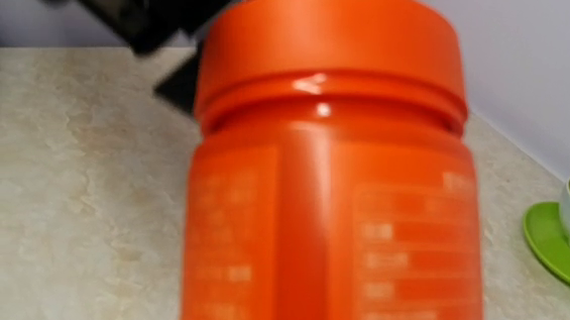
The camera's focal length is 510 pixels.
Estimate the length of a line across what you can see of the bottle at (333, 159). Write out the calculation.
Physical size ~ 4.5 cm
Edge pixels: (194, 159), (471, 159)
Size in pixels = 471 - 194 = 277 px
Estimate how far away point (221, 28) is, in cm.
8.6
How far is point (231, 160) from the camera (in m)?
0.073
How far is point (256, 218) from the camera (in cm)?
6.7
